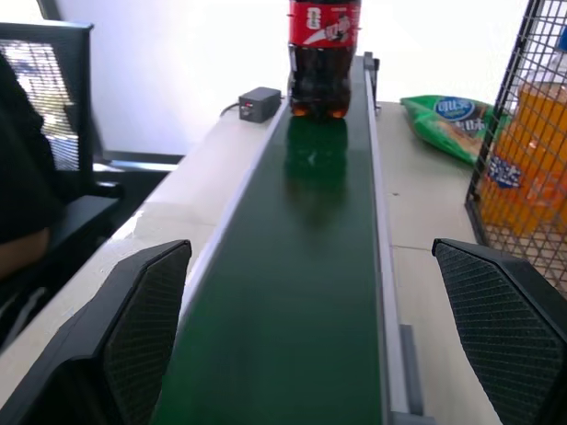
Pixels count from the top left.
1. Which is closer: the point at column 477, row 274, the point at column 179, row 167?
point at column 477, row 274
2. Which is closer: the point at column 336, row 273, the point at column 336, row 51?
point at column 336, row 273
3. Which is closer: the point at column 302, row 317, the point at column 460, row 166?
point at column 302, row 317
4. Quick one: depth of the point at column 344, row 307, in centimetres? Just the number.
15.8
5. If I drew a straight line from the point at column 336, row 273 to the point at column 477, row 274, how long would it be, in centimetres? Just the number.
9.7
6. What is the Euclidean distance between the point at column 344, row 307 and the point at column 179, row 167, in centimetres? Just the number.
32.2
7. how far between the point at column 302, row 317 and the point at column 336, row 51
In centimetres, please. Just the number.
23.4
